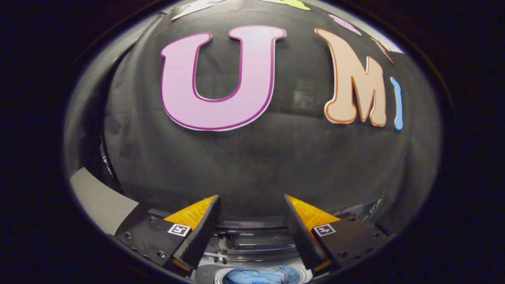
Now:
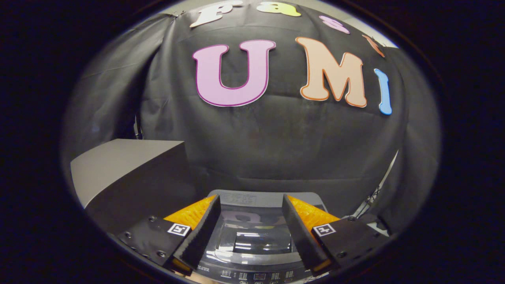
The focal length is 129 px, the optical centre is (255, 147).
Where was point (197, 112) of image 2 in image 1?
[165, 135]
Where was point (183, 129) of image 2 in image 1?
[151, 156]
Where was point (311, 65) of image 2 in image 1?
[339, 69]
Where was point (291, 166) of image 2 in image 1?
hidden
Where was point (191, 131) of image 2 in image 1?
[161, 158]
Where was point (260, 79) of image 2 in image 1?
[262, 85]
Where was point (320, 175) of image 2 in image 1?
[327, 207]
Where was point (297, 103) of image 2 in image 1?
[314, 127]
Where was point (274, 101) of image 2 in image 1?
[282, 123]
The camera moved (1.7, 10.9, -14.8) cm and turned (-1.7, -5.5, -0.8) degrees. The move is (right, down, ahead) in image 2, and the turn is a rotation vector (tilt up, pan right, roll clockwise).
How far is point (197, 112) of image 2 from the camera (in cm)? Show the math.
In image 1: (165, 135)
Lens distortion: too large to triangulate
Depth ≈ 44.9 cm
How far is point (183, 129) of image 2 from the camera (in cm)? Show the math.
In image 1: (151, 156)
Lens distortion: too large to triangulate
Depth ≈ 48.6 cm
